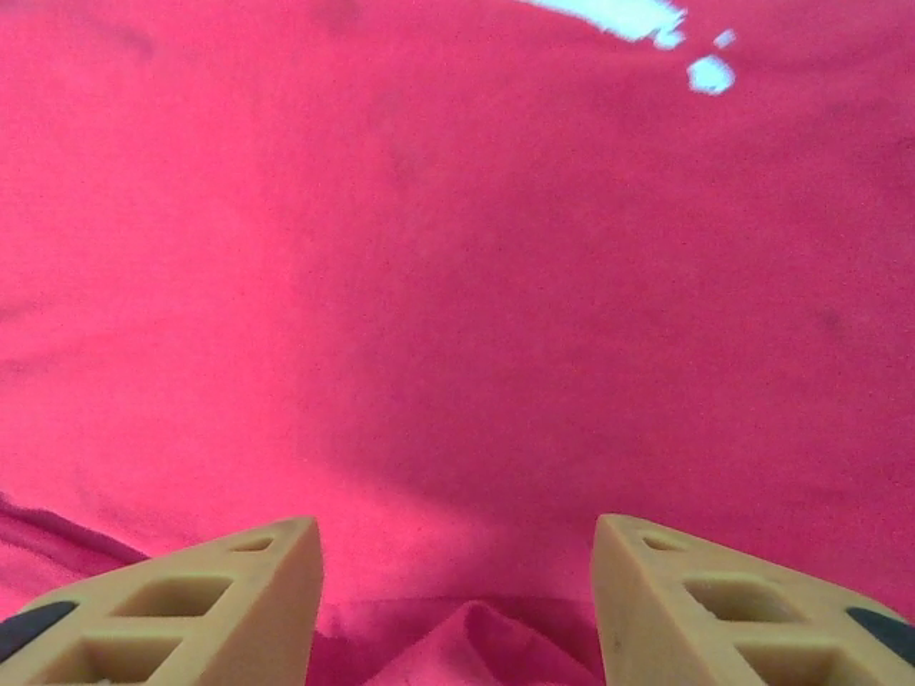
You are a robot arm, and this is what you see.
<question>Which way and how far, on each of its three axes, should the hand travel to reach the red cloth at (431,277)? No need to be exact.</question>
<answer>Approximately 1 centimeter to the left, 3 centimeters up and 3 centimeters forward.</answer>
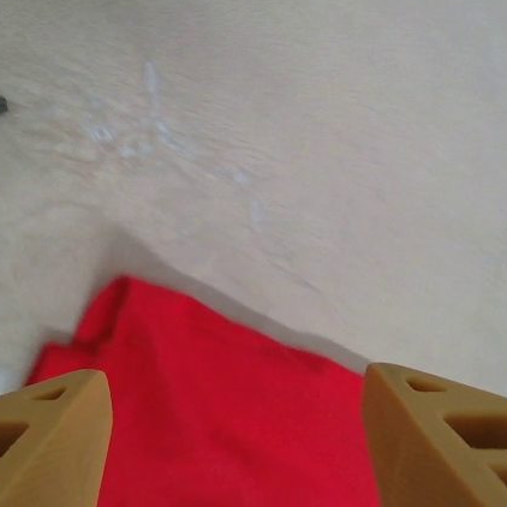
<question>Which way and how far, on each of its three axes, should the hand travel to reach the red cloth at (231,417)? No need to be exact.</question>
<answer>Approximately 0 centimeters to the left, 8 centimeters down and 6 centimeters forward.</answer>
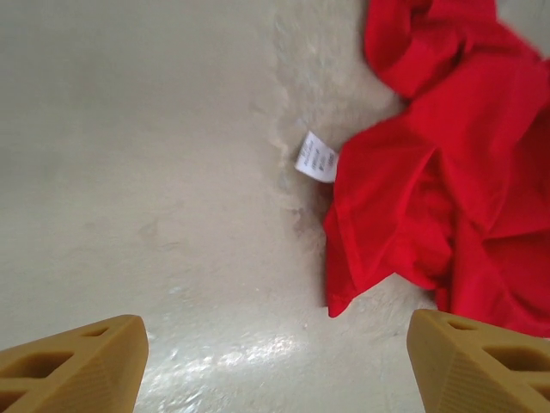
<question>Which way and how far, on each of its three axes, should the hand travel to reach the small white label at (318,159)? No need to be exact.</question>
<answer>Approximately 3 centimeters to the right, 0 centimeters up and 14 centimeters forward.</answer>
